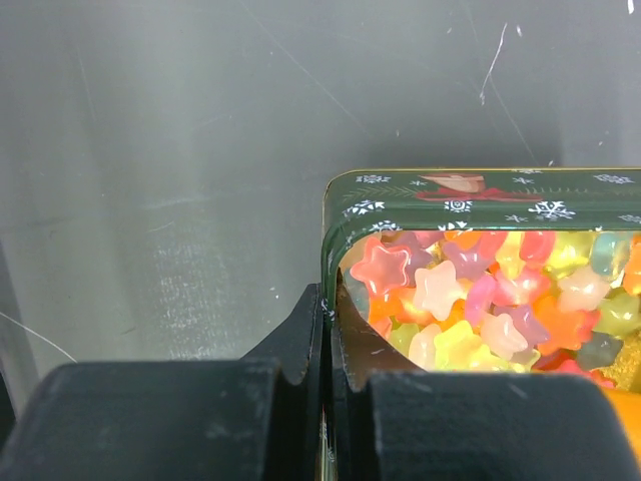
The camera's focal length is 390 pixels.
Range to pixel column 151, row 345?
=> About 212 millimetres from the camera.
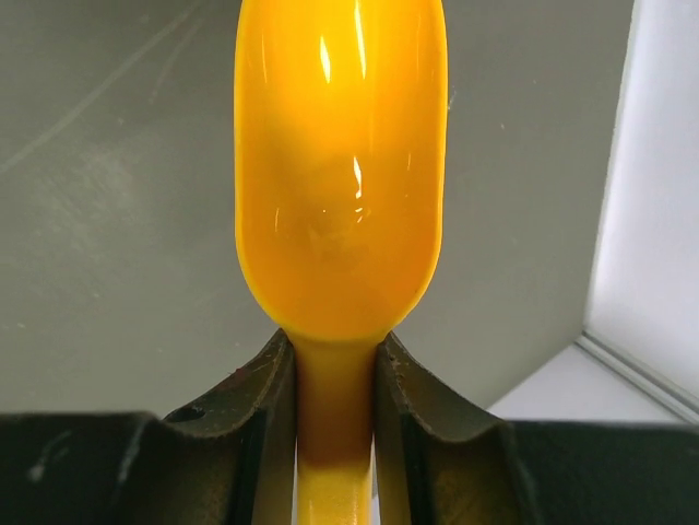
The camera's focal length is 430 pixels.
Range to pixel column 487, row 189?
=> About 354 millimetres from the camera.
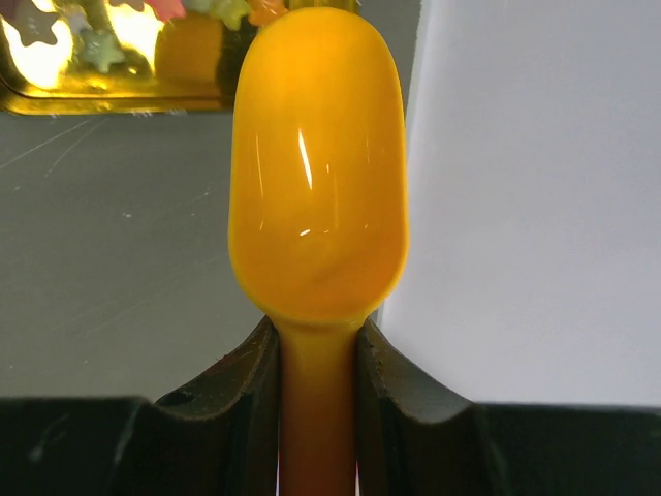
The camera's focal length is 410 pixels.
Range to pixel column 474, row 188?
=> About 497 millimetres from the camera.
